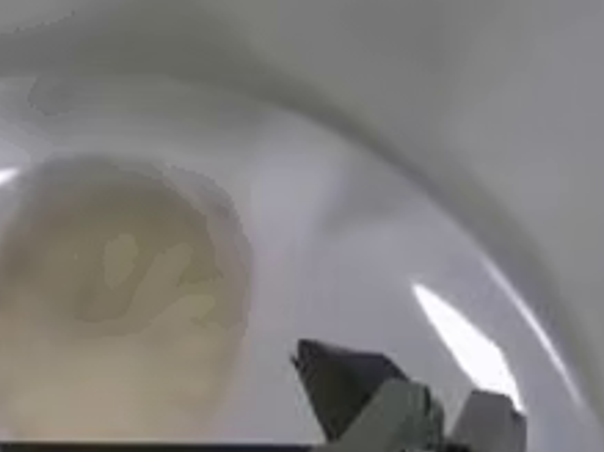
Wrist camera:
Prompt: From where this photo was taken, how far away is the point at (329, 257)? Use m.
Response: 0.294 metres

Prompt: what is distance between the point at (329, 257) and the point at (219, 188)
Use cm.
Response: 4.1 centimetres

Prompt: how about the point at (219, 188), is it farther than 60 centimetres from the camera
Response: No

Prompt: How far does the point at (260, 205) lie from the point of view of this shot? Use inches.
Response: 11.3 inches

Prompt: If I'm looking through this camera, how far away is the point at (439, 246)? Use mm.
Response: 298 millimetres

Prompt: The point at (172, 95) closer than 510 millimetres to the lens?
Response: Yes

